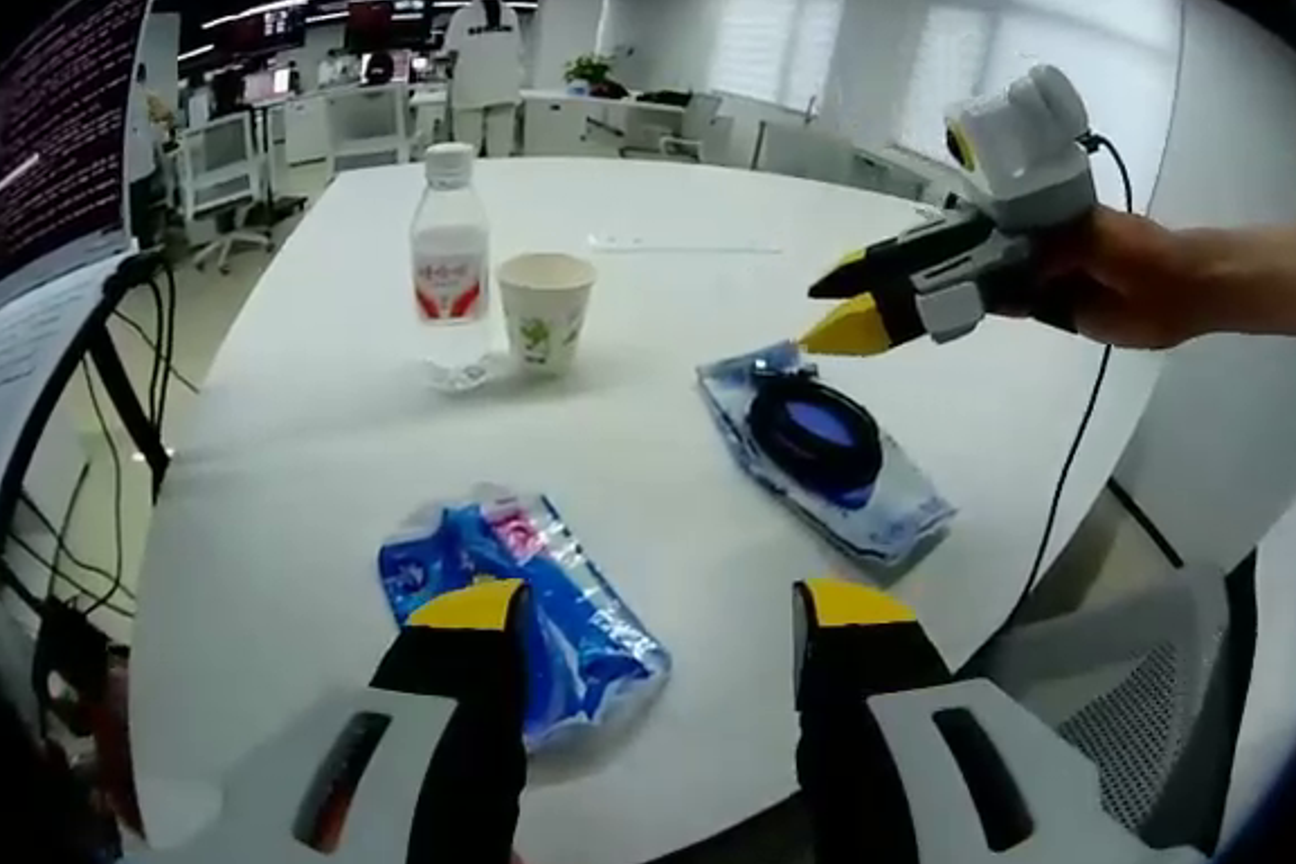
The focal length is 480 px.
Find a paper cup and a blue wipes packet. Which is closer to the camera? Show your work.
Paper cup: pixel (547, 329), depth ~ 33.9 cm
Blue wipes packet: pixel (592, 660), depth ~ 19.4 cm
Comparison: 19.4 < 33.9
Closer to the camera: blue wipes packet
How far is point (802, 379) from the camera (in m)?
0.381
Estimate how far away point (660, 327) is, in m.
0.458
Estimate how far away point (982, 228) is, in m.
0.210
